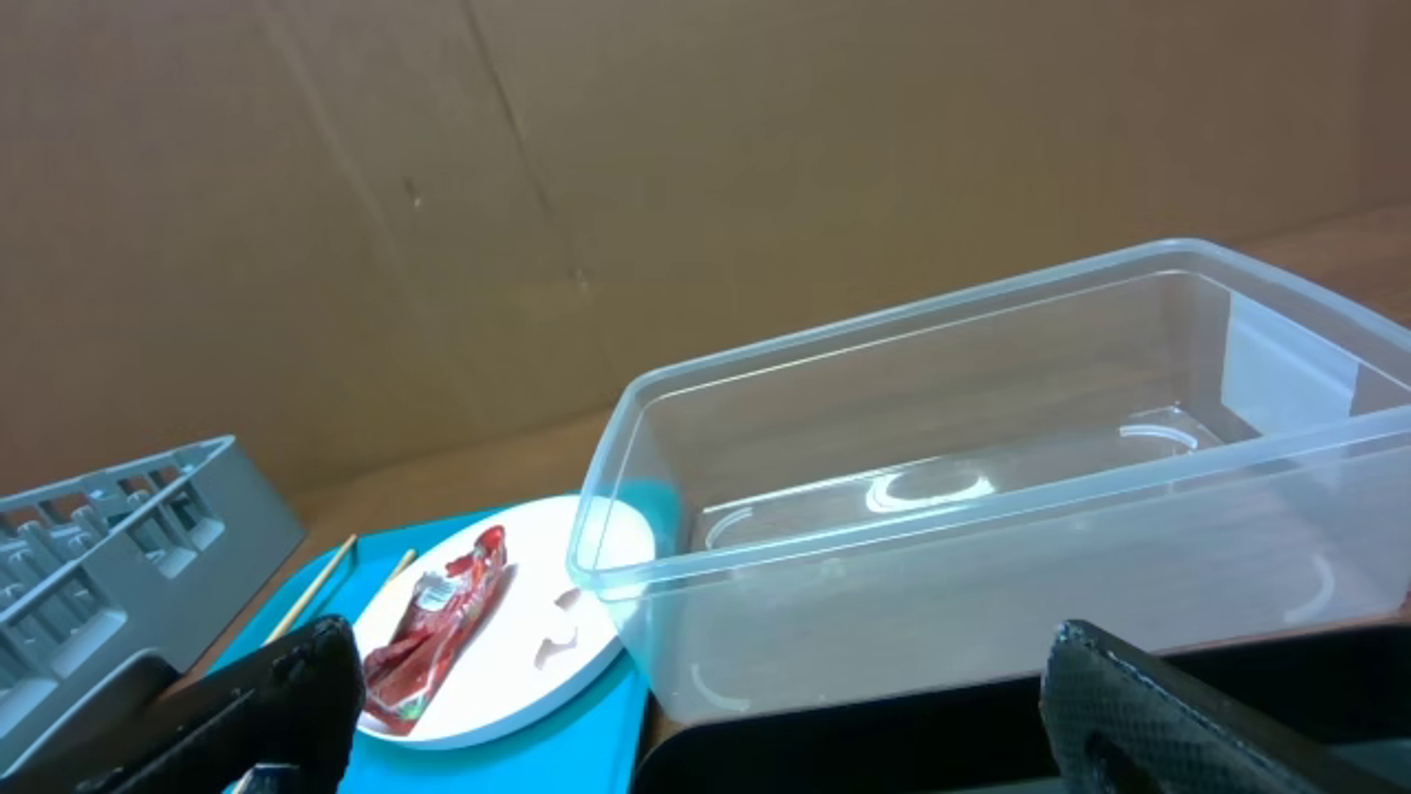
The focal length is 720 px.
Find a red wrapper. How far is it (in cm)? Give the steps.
Pixel: (408, 664)
Opposite edges: (374, 715), (499, 528)
Apparent size = √((499 − 374)² + (715 − 528)²) = 225 px
True size ≈ 12.8 cm
Distance from the camera = focal length × true size / apparent size = 720 × 12.8 / 225 = 41.0 cm
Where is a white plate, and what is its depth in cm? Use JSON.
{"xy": [501, 691], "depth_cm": 36.0}
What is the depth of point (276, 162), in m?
0.568
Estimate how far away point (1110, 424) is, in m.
0.406
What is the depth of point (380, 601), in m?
0.437
